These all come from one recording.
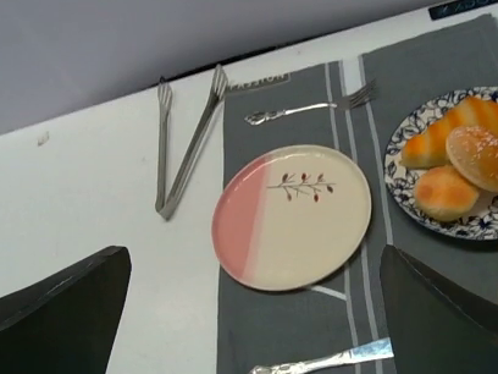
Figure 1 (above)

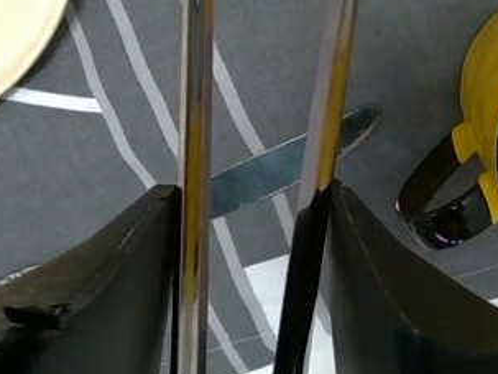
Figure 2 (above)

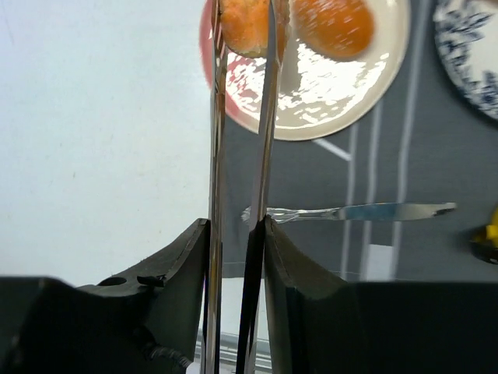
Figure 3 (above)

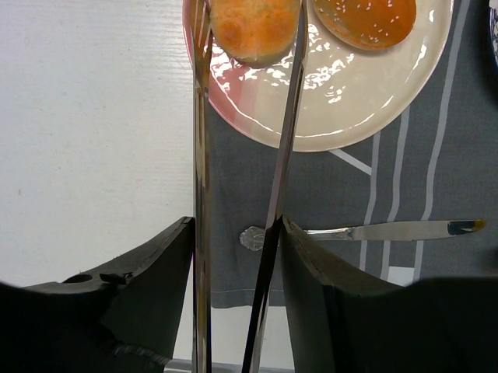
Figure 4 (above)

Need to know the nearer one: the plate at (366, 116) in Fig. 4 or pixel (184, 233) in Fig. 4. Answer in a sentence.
Pixel (184, 233) in Fig. 4 is closer.
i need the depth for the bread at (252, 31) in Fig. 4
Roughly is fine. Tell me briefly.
Maybe 0.22 m.
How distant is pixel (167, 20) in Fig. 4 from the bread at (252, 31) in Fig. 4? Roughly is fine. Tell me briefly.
Approximately 0.09 m.
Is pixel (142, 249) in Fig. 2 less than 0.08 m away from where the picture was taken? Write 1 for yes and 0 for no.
0
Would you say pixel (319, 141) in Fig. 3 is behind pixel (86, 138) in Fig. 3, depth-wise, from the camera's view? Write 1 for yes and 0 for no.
0
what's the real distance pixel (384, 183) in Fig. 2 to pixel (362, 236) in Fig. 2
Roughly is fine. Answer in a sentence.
That's roughly 0.18 m.
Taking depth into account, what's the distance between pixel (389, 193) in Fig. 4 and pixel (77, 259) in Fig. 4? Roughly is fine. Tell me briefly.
Somewhere around 0.34 m.
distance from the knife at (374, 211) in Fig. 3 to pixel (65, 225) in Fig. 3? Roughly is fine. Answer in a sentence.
I'd say 0.42 m.
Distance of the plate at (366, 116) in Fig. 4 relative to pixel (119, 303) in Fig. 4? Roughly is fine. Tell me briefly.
About 0.25 m.
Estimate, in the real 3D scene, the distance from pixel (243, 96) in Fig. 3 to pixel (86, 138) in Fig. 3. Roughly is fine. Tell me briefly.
~0.22 m
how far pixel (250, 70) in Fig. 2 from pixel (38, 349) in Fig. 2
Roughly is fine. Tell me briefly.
approx 0.22 m
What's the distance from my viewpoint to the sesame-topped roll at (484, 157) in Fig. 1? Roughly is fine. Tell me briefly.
Roughly 0.46 m.
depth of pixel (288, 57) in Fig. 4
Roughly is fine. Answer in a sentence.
That's 0.25 m.
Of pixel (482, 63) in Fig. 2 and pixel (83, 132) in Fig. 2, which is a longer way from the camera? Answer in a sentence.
Pixel (83, 132) in Fig. 2 is further away.
